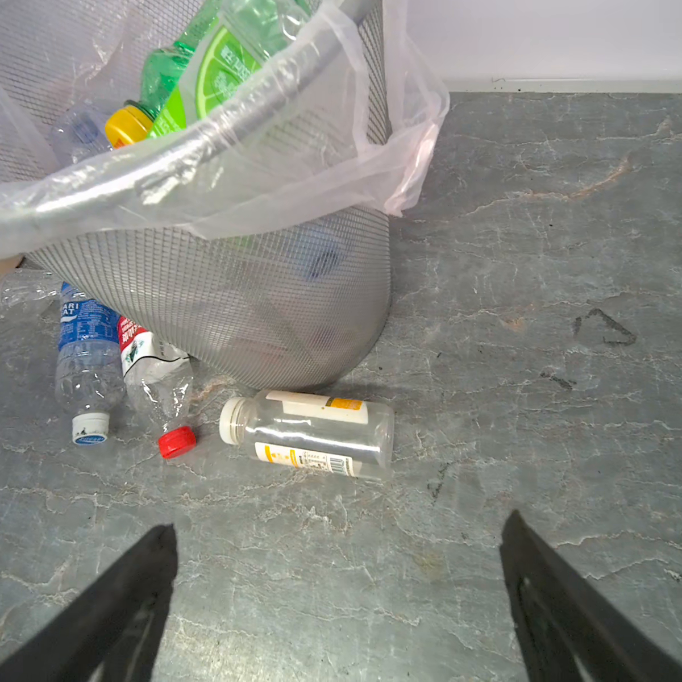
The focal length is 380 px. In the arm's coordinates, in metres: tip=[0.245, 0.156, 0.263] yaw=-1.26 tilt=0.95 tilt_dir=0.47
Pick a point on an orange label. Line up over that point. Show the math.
Orange label: pixel (345, 404)
Where the gripper would land: (401, 537)
Gap right in the image ≈ -0.035 m
Gap up in the image ≈ 0.093 m
Image right, in the arm's axes = (cos(yaw), sin(yaw)) = (cos(-1.26), sin(-1.26)) = (0.306, -0.952)
Image up, in the arm's axes = (-sin(yaw), cos(yaw)) = (0.952, 0.306)
Move = gap right × image right + gap up × image up = -0.035 × (0.306, -0.952) + 0.093 × (0.952, 0.306) = (0.078, 0.062) m
New position = tip + move = (0.245, 0.156) + (0.078, 0.062) = (0.323, 0.218) m
Length of the move = √(0.078² + 0.062²) = 0.100 m
Lined up before the move (within 0.02 m)? 0.100 ≥ 0.02, so no
